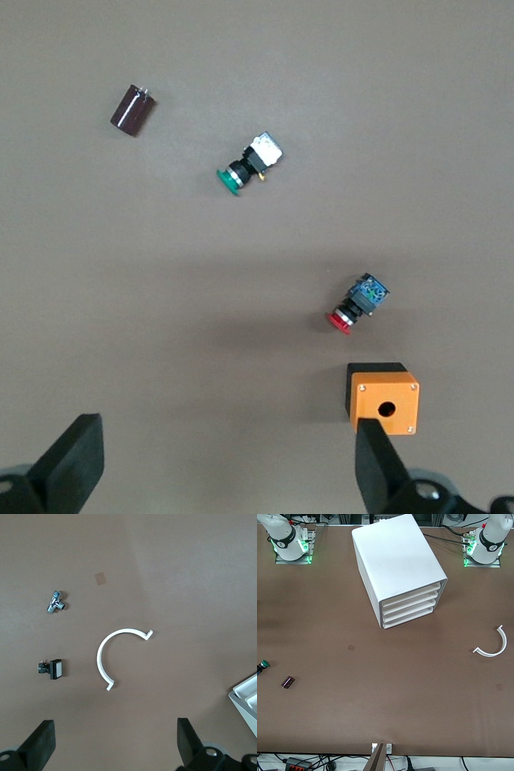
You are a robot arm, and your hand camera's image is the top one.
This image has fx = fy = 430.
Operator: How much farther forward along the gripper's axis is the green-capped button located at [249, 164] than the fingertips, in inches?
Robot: 14.4 in
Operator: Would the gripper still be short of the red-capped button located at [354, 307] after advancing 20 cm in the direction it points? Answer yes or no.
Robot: yes
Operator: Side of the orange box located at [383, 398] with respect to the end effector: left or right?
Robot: right
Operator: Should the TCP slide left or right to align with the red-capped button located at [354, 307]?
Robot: right
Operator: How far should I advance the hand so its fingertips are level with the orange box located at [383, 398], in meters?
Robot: 0.352 m
